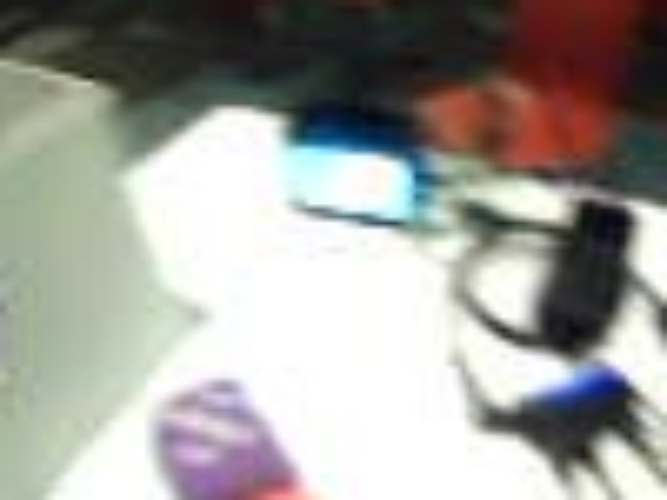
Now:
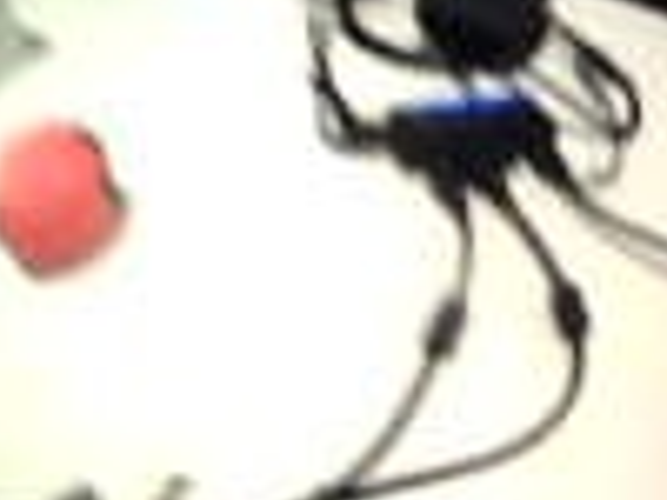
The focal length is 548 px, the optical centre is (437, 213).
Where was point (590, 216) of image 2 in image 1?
[663, 480]
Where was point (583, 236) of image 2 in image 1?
[655, 491]
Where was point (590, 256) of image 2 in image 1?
out of view
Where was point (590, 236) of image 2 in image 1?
[660, 491]
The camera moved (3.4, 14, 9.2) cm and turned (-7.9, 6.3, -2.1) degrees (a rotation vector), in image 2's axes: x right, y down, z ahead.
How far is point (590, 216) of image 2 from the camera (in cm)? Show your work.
Match in image 1: (663, 480)
Lens distortion: too large to triangulate
Estimated depth ~ 28.0 cm
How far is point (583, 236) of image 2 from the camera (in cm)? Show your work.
Match in image 1: (655, 491)
Lens distortion: too large to triangulate
Estimated depth ~ 27.1 cm
